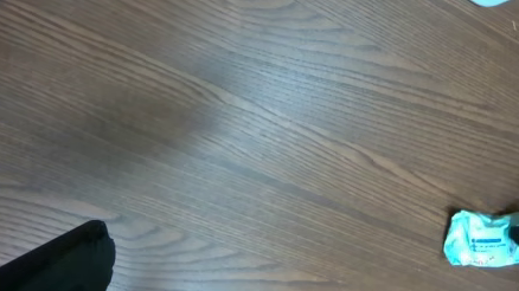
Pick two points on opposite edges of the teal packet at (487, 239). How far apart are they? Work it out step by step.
Real size: about 6.9 cm
Endpoints: (487, 266), (488, 216)
Apparent size = sqrt((488 - 487)^2 + (266 - 216)^2) = 50 px
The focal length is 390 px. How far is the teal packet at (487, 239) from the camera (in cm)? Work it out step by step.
Distance = focal length * real size / apparent size = 390 * 6.9 / 50 = 53.8 cm
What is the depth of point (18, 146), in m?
0.368
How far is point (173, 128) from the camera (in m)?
0.406
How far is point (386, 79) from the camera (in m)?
0.471
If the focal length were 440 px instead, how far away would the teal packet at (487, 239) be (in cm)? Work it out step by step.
Distance = focal length * real size / apparent size = 440 * 6.9 / 50 = 60.7 cm
